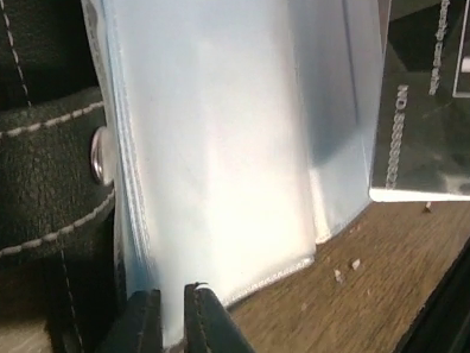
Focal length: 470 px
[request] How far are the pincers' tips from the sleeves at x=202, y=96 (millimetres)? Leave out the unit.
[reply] 46
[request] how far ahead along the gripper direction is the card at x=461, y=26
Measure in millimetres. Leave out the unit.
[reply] 46
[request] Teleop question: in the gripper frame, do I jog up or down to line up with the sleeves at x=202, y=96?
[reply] up
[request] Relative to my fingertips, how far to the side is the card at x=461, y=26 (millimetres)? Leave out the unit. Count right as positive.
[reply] 73
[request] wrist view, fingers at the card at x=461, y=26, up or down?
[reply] up
